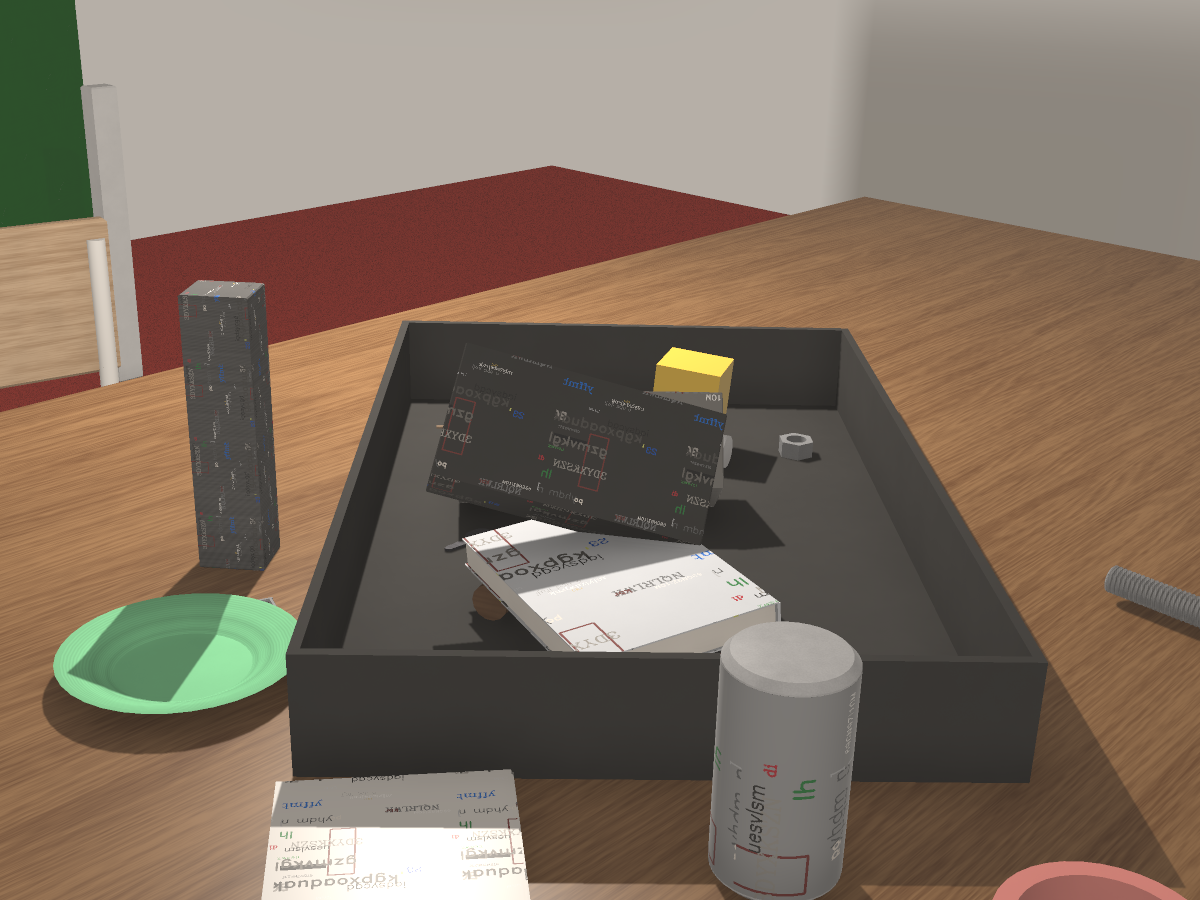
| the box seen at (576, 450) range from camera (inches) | 37 |
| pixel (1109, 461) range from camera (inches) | 50 |
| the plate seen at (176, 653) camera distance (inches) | 36 |
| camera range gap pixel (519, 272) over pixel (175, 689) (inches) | 174 |
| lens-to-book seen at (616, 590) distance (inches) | 35 |
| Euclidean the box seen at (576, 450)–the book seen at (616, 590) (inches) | 4 |
